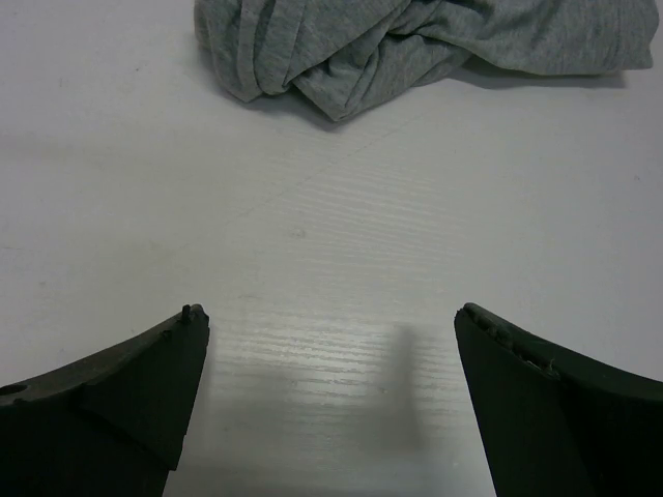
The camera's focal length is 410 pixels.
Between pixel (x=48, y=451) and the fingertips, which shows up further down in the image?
In the image, pixel (x=48, y=451) appears further down.
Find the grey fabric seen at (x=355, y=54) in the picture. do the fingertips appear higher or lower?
The fingertips are lower in the picture.
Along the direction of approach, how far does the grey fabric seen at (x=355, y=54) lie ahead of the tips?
11.3 cm ahead.
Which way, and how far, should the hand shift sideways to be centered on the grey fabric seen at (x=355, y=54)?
Probably 1.2 cm right.
